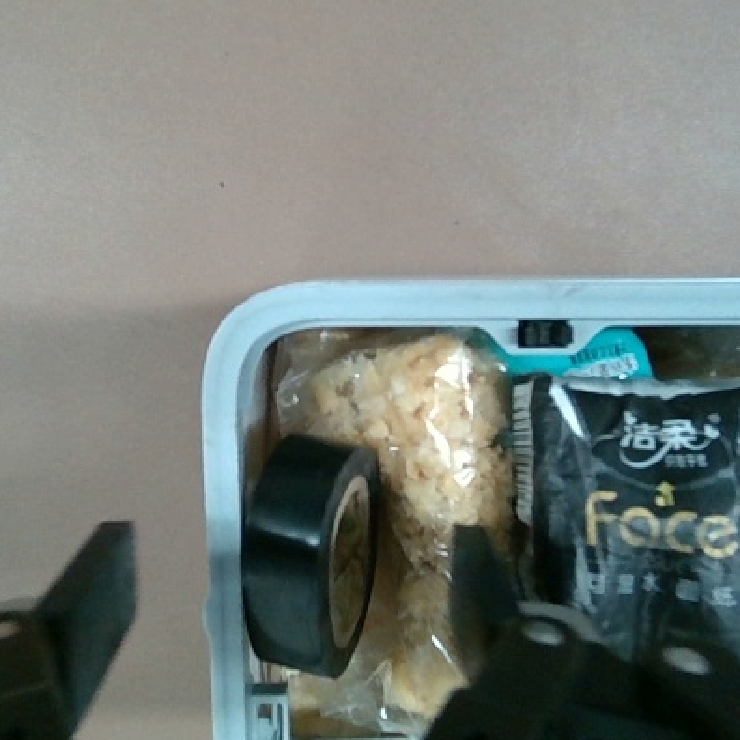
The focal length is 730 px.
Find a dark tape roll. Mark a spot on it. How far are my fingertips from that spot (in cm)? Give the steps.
Where the fingertips would meet: at (291, 586), depth: about 16.4 cm
Dark tape roll: at (313, 511), depth: about 15.6 cm
Forward = object depth - fingertip depth = 15.6 - 16.4 = -0.8 cm
Right of the fingertips: about 0.5 cm
Down from the fingertips: about -1.9 cm
Straight-line distance = sqrt(forward^2 + right^2 + down^2) = sqrt((-0.8)^2 + 0.5^2 + (-1.9)^2) = 2.1 cm
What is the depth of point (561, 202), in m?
0.263
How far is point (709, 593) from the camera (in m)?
0.145
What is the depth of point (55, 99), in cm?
26.7
